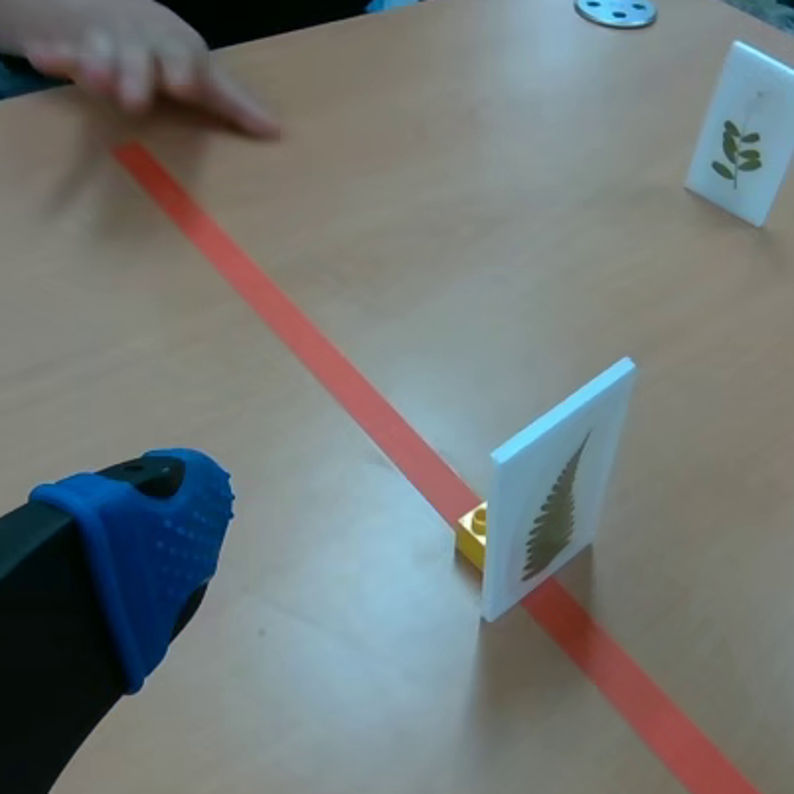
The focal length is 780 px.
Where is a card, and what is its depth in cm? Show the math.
Position in the image: (761, 105)
Opposite edges: (718, 205), (779, 61)
Apparent size = sqrt((779 - 718)**2 + (205 - 61)**2) = 156 px
Physical size ~ 9.3 cm
Distance from the camera = focal length * physical size / apparent size = 780 * 9.3 / 156 = 46.5 cm
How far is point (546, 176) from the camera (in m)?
0.522
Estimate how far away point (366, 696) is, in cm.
29.3
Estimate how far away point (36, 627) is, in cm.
7.6
